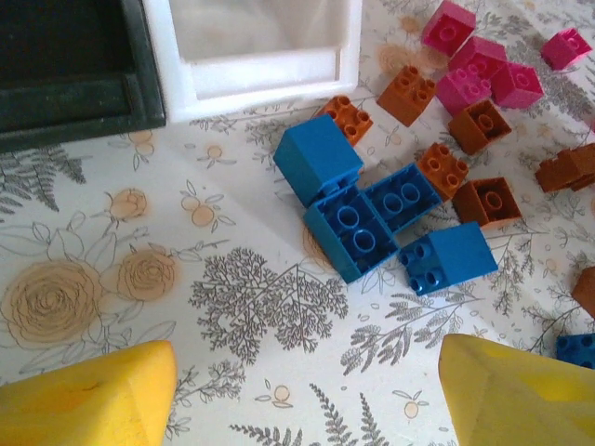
1. Is the brown-orange lego at (x=407, y=95) too wide to fit between gripper fingers that open to 3 inches?
no
2. Is the blue brick at (x=319, y=163) thinner than 1 inch in width?
no
3. The spot occupied by the long blue lego at (x=451, y=255) is where the brown-orange lego at (x=407, y=95) needs to end up; what move in the camera's left/right, up/down and forward/back directions gets it there?
0.3 inches right; 4.4 inches down; 2.3 inches back
4. Would the gripper, opening to 2 inches, be too small for the long blue lego at (x=451, y=255)?
no
